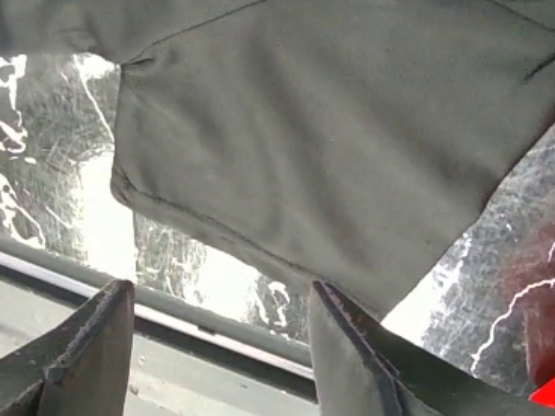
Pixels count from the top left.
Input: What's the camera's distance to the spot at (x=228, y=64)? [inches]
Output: 8.8 in.
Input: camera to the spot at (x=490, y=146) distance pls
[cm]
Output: 20.9 cm.
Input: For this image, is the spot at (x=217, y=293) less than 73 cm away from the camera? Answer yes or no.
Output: Yes.
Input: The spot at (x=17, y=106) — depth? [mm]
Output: 273 mm.
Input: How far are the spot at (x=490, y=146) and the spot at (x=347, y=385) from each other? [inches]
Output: 5.1 in.
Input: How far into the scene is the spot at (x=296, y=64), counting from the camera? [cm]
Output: 21.5 cm.
